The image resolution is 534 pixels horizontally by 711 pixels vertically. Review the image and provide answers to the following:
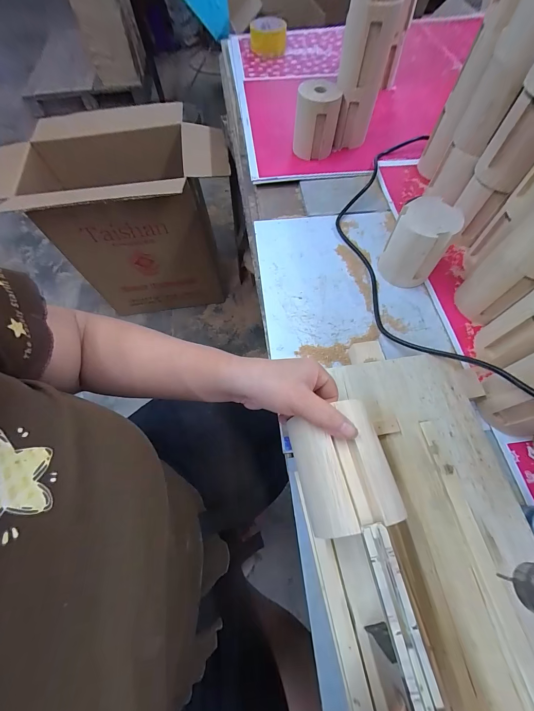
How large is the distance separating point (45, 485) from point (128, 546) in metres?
0.059

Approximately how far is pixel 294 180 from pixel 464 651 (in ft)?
2.291

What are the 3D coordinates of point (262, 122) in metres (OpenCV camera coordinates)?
(-0.016, -0.788, 0.966)

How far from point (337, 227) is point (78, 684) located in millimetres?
580

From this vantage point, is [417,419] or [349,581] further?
[417,419]

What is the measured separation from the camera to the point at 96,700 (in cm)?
13.2

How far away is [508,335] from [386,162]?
452 millimetres

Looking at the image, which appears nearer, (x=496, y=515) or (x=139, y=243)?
(x=496, y=515)

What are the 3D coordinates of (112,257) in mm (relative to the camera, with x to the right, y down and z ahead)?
(-520, -330, 964)

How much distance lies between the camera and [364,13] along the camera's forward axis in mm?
464

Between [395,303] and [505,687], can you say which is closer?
[505,687]

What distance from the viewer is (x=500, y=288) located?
14.69 inches

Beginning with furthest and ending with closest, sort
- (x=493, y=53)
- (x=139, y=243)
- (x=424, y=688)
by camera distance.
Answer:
(x=139, y=243) > (x=493, y=53) > (x=424, y=688)

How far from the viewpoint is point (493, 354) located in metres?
0.379

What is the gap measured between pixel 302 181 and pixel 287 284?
10.39 inches

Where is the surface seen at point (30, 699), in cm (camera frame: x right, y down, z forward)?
(-9.4, 13.7, 11.4)

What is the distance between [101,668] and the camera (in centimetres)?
13.7

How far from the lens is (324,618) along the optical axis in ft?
0.906

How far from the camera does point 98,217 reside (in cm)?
83.4

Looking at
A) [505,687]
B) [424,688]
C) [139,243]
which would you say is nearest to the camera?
[424,688]

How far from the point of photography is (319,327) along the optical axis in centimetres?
42.3

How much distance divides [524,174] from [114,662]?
616 mm

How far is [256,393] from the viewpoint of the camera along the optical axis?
246 millimetres
